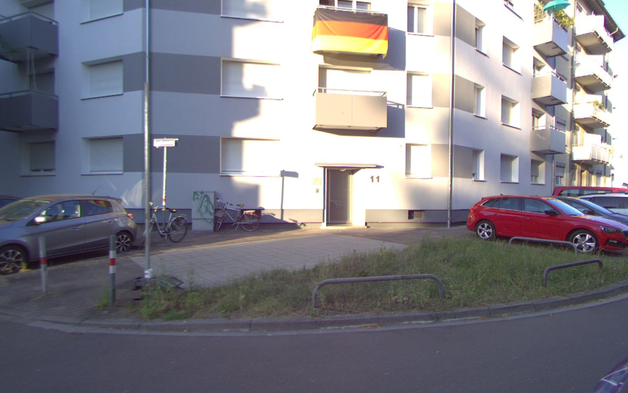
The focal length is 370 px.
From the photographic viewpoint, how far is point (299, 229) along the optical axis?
44.6 ft

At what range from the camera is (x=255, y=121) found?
13717 millimetres

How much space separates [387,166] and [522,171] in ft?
30.9

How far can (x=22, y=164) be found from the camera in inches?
620

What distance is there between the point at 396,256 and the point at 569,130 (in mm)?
23507

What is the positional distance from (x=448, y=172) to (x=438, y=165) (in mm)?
487

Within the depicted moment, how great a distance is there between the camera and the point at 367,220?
14.6m

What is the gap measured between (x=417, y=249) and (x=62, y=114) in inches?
572

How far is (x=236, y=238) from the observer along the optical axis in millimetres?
11180

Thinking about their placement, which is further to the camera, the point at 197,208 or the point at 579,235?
the point at 197,208

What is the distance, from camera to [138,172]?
1321 cm

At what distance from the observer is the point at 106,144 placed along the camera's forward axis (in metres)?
14.3

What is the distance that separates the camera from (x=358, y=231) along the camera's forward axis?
12878 mm

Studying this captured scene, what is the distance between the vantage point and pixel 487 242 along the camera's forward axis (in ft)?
31.1

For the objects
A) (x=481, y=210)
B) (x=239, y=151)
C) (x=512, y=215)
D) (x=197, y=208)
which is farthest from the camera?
(x=239, y=151)

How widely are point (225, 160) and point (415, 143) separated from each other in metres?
7.66

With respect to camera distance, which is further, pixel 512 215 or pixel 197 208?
pixel 197 208

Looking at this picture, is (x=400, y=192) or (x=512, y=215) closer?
(x=512, y=215)

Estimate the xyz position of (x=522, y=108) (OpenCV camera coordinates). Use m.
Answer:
(10.97, -4.47, 19.18)

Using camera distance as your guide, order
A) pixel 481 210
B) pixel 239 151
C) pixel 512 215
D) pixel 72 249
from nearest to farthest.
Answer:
pixel 72 249 → pixel 512 215 → pixel 481 210 → pixel 239 151

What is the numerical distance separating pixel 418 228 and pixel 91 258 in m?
10.6

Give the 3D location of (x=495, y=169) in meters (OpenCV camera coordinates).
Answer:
(8.61, -1.22, 17.27)

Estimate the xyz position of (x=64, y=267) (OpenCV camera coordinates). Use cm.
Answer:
(-499, 137, 741)
